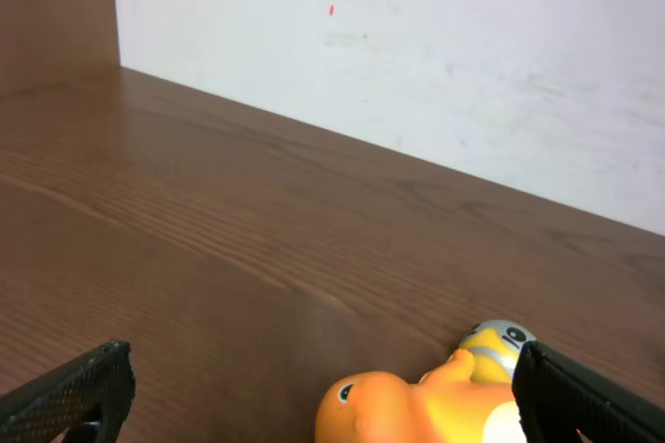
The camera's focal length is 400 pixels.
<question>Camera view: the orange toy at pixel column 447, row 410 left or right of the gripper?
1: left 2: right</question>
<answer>2</answer>
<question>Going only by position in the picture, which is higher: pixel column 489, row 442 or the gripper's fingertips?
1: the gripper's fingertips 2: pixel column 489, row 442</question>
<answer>1</answer>
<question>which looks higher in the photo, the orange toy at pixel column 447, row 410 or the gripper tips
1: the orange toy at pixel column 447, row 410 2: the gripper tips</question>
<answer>2</answer>
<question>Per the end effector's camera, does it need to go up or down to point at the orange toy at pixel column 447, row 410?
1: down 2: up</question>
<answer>1</answer>
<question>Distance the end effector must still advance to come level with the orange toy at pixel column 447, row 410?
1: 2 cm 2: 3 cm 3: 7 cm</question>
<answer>3</answer>
